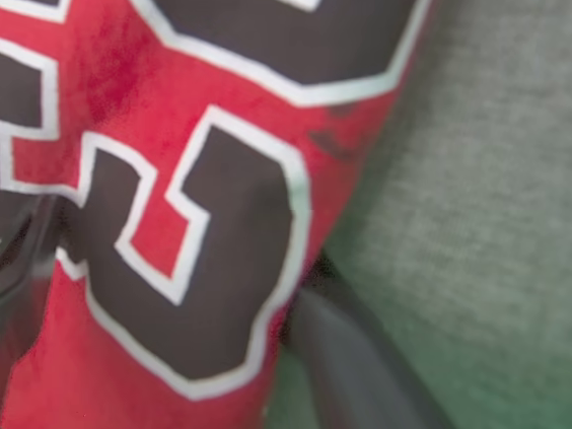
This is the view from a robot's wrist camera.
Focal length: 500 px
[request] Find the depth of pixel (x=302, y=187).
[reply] Approximately 7.5 centimetres
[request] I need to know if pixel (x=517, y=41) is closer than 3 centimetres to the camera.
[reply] No
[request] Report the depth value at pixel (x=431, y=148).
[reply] Approximately 7.5 centimetres
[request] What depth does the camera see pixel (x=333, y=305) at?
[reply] Approximately 7.9 centimetres
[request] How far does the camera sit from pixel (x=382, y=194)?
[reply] Approximately 7.9 centimetres
